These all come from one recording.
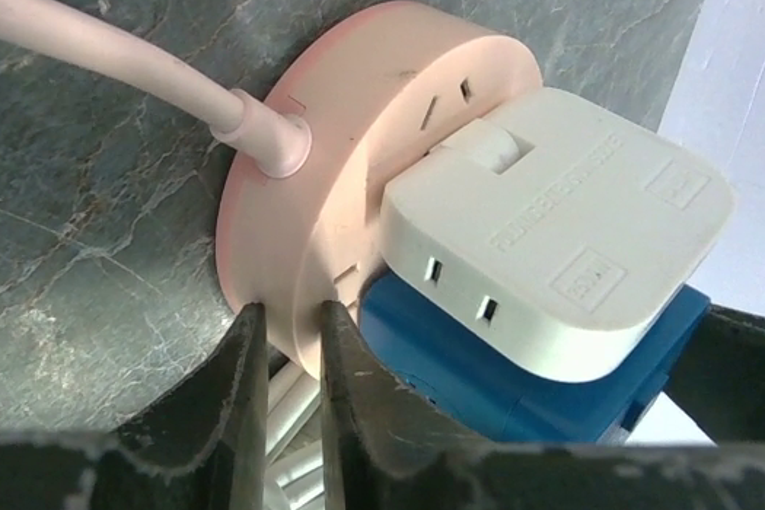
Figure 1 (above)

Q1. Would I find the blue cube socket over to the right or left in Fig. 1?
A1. right

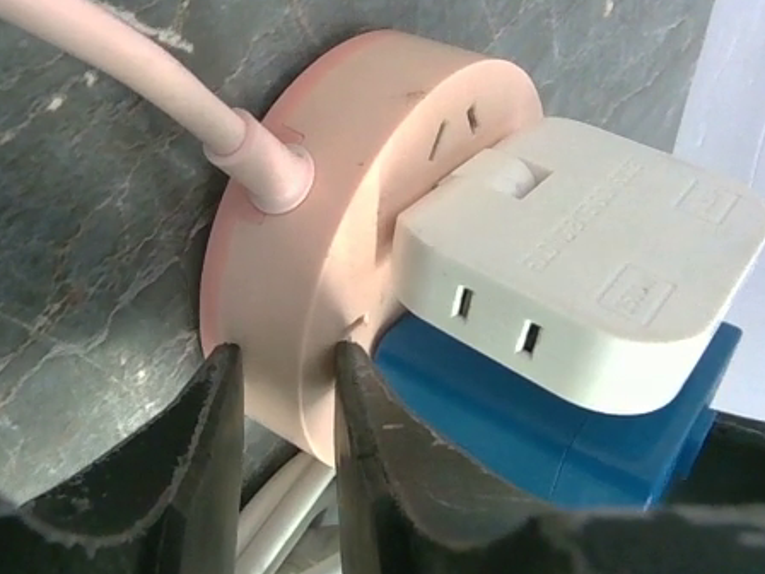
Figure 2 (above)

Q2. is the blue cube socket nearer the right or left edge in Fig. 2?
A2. right

